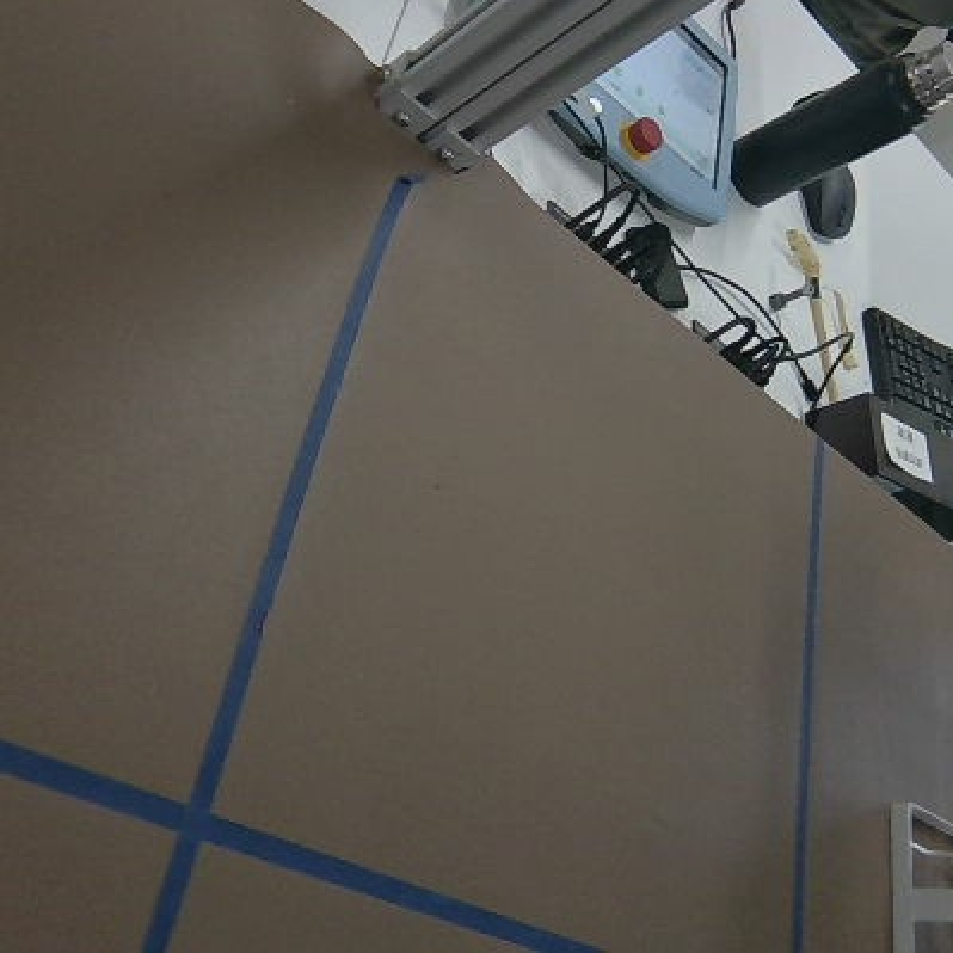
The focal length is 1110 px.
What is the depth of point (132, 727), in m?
0.42
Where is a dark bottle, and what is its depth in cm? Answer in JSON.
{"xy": [882, 103], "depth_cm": 98.0}
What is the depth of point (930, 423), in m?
1.08
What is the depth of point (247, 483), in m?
0.49
